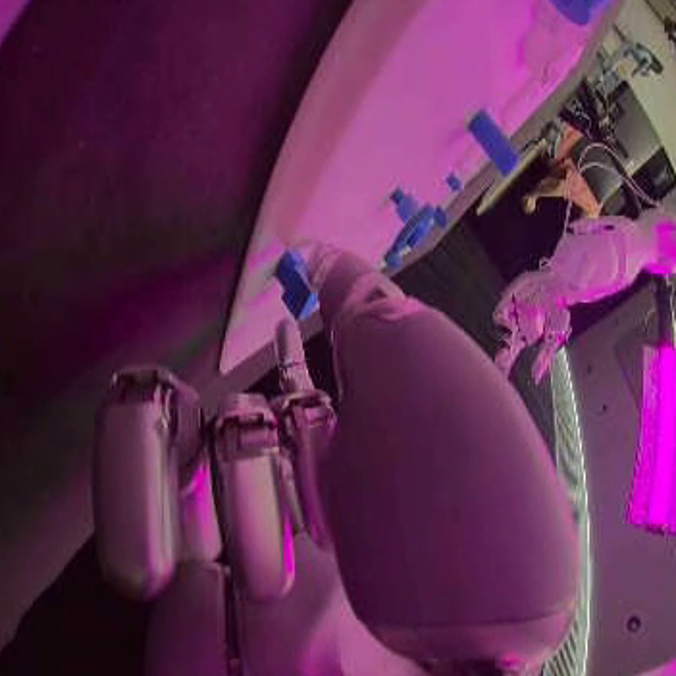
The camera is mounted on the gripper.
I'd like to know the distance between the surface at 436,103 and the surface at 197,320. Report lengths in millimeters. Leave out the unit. 144
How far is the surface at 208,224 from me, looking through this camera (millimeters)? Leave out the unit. 94
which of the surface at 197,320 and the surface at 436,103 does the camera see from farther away surface at 197,320
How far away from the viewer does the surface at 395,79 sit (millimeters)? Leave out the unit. 71
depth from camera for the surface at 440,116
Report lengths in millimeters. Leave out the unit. 107
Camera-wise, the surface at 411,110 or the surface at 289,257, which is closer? surface at 411,110
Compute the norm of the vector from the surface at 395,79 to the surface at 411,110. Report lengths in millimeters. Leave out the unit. 23
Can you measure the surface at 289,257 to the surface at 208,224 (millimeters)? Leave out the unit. 49
